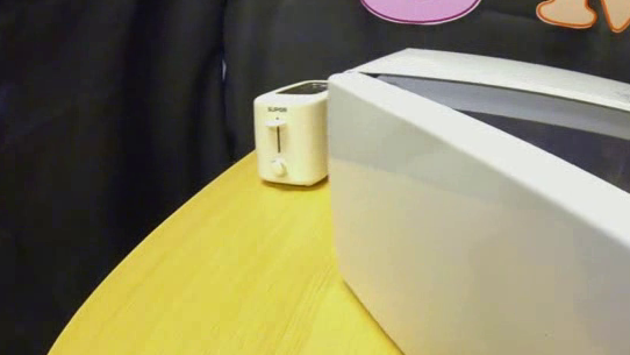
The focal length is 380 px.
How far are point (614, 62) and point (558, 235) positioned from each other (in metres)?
0.64

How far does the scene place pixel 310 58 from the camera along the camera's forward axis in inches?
30.54

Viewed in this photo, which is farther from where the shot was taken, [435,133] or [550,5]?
[550,5]

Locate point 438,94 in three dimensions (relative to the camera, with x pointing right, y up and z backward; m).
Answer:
(0.097, 0.080, -0.291)

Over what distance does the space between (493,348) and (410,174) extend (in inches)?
4.77

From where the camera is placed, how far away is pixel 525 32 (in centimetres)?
55.4

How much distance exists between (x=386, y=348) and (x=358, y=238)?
0.12 m

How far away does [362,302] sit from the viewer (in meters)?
0.35

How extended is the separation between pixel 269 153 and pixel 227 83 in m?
0.34

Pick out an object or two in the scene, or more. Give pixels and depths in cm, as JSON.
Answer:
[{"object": "wooden table", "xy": [226, 336], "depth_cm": 34.7}]

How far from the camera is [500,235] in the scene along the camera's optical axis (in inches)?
5.64

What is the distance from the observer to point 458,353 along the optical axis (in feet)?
0.65

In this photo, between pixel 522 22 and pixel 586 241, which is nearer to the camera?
pixel 586 241

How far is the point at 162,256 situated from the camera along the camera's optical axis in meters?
0.49

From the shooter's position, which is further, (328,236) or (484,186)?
(328,236)

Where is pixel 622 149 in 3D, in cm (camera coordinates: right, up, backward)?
(28.5, 4.2, -26.5)

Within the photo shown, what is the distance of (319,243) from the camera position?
48.0 centimetres

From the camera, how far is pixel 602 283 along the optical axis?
9.4 centimetres
